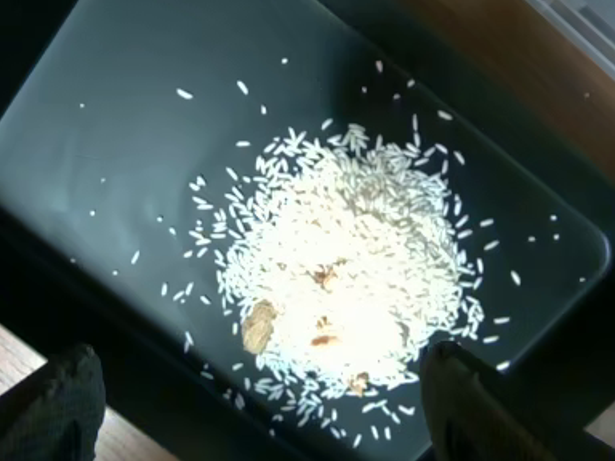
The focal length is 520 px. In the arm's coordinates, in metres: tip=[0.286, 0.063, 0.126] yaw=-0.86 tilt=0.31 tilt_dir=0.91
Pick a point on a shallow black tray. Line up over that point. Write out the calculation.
Shallow black tray: at (602, 327)
Spot straight below the gripper: (274, 218)
Gap right in the image ≈ 0.136 m
Gap up in the image ≈ -0.041 m
Image right, in the arm's axes = (cos(yaw), sin(yaw)) = (cos(-0.86), sin(-0.86)) = (0.652, -0.758)
Image up, in the arm's axes = (-sin(yaw), cos(yaw)) = (0.758, 0.652)
Move = gap right · image right + gap up · image up = 0.136 · (0.652, -0.758) + (-0.041) · (0.758, 0.652) = (0.058, -0.130) m
New position = tip + move = (0.286, 0.063) + (0.058, -0.130) = (0.344, -0.067) m
Length of the move = √(0.058² + (-0.130)²) = 0.142 m
Already lined up (within 0.02 m)? 0.142 ≥ 0.02, so no
